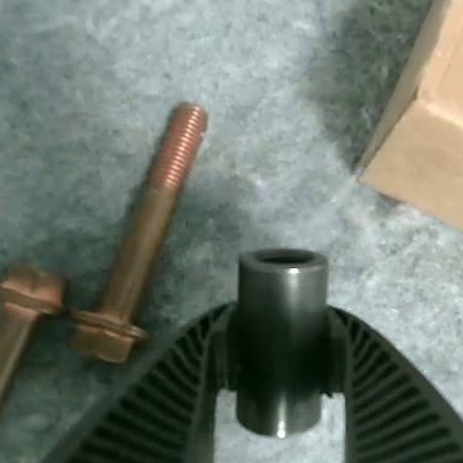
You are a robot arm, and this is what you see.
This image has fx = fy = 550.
- What depth would a depth sensor at the camera report for the grey mat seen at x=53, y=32?
- roughly 163 millimetres
- Give the true size of the black sleeve along its longest axis.
- roughly 39 millimetres
- Measure how far the loose bolt seen at x=151, y=229 and the grey mat are from each other.
- roughly 69 millimetres
- I'd like to know the width of the black sleeve.
- roughly 23 millimetres
